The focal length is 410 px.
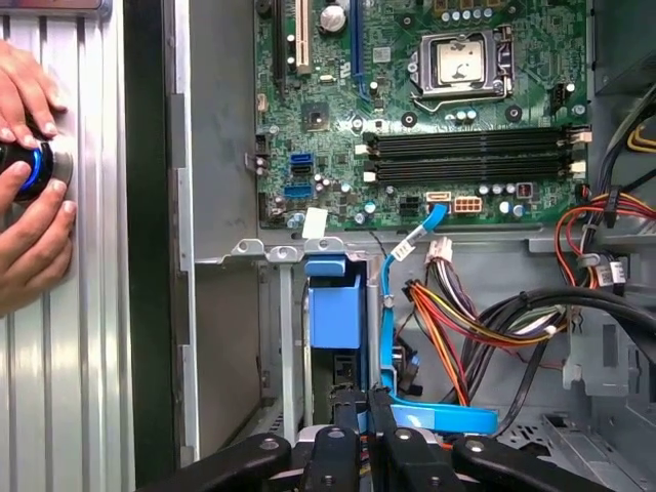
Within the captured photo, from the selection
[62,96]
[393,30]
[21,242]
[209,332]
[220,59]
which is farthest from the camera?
[62,96]

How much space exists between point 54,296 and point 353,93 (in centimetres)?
33.5

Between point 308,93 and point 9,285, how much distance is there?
311 mm

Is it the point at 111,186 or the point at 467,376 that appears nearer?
the point at 467,376

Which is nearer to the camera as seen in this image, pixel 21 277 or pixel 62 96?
pixel 21 277

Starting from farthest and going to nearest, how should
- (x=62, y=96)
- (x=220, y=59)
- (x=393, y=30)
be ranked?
(x=62, y=96), (x=393, y=30), (x=220, y=59)

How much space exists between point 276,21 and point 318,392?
11.18 inches

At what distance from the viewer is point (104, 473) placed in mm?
378

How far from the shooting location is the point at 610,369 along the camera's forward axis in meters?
0.250

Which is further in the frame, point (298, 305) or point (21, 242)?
point (21, 242)

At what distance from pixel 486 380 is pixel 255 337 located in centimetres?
18.8

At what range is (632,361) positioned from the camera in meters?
0.289

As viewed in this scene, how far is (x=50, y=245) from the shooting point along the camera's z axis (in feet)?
1.177

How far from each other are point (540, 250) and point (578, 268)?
29mm

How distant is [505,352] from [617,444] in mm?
87

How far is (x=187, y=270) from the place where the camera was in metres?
0.177

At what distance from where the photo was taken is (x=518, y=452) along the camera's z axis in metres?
0.105

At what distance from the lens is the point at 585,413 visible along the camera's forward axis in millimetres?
304

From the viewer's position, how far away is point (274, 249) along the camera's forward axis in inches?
7.07

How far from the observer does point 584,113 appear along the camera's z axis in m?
0.291

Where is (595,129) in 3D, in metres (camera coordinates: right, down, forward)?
(0.199, -0.090, 0.298)

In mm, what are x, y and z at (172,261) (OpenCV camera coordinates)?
(-67, 5, 174)

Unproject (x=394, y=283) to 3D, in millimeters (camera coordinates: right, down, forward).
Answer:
(54, 26, 328)
